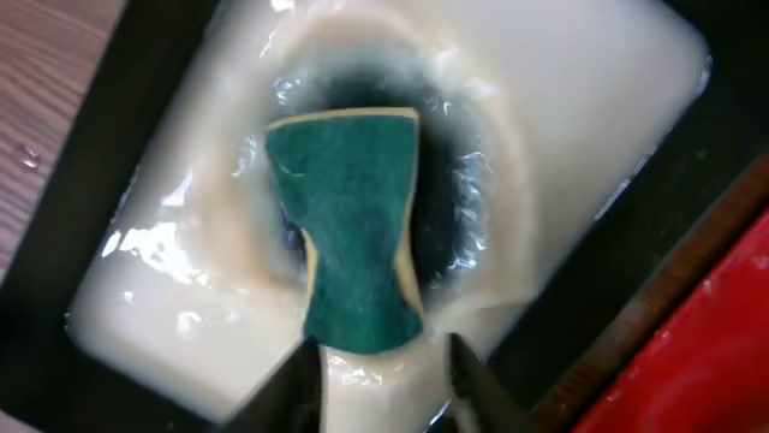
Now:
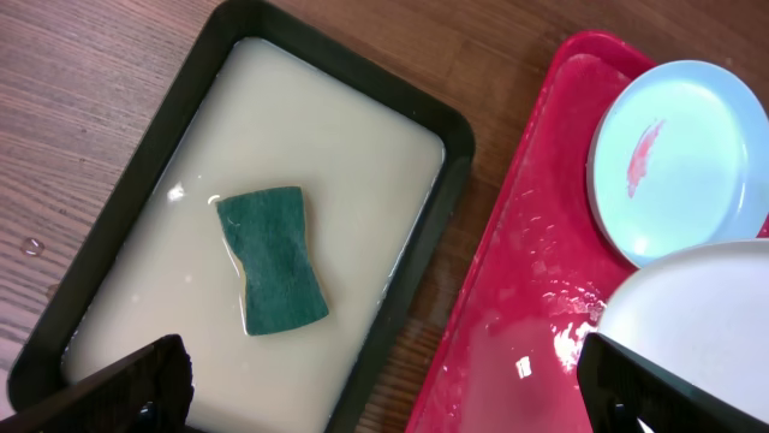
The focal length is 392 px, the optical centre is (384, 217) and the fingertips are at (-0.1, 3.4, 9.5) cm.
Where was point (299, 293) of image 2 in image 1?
[386, 299]
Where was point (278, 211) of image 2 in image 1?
[368, 159]
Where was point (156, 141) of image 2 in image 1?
[170, 4]
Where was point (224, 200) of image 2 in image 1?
[277, 127]
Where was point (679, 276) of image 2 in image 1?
out of view
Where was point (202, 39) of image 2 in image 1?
out of view
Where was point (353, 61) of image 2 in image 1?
out of view
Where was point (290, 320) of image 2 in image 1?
[365, 340]
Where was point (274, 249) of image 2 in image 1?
[353, 226]
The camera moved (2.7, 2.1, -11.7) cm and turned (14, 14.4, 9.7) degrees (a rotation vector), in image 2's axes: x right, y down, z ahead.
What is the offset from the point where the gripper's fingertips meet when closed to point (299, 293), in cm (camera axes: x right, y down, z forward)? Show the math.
Match in image 1: (386, 299)
Lens distortion: small
With the camera's turn undone = (386, 299) rotated by (-14, -14.4, -9.7) degrees = (306, 418)
Disparity in y = 418 − 293 = 125 px
Pixels from centre = 418 − 217 = 201 px
Depth = (focal length × move down − pixels from centre × move ahead) ÷ disparity = (392 × 2.1 − 201 × (-11.7)) ÷ 125 = (823.2 − (-2351.7)) ÷ 125 = 3174.9 ÷ 125 = 25.4 cm
Right of the camera = (x − centre x) × depth ÷ focal length = (299 − 384) × 25.4 ÷ 392 = -5.5 cm
Down from the camera = (y − centre y) × depth ÷ focal length = (293 − 217) × 25.4 ÷ 392 = 4.9 cm
From the fingertips = (right, down, depth) − fingertips = (-5.5, 4.9, 25.4) − (-0.1, 3.4, 9.5) = (-5.4, 1.5, 15.9) cm
If I closed now, would that point be between the fingertips? no
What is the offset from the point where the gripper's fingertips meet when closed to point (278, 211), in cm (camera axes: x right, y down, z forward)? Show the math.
Match in image 1: (368, 159)
Lens distortion: small
With the camera's turn undone = (368, 159) rotated by (-14, -14.4, -9.7) degrees = (265, 267)
Disparity in y = 267 − 211 = 56 px
Pixels from centre = 267 − 217 = 50 px
Depth = (focal length × move down − pixels from centre × move ahead) ÷ disparity = (392 × 2.1 − 50 × (-11.7)) ÷ 56 = (823.2 − (-585)) ÷ 56 = 1408.2 ÷ 56 = 25.1 cm
Right of the camera = (x − centre x) × depth ÷ focal length = (278 − 384) × 25.1 ÷ 392 = -6.8 cm
Down from the camera = (y − centre y) × depth ÷ focal length = (211 − 217) × 25.1 ÷ 392 = -0.4 cm
From the fingertips = (right, down, depth) − fingertips = (-6.8, -0.4, 25.1) − (-0.1, 3.4, 9.5) = (-6.7, -3.8, 15.6) cm
If I closed now, would that point be between the fingertips? no
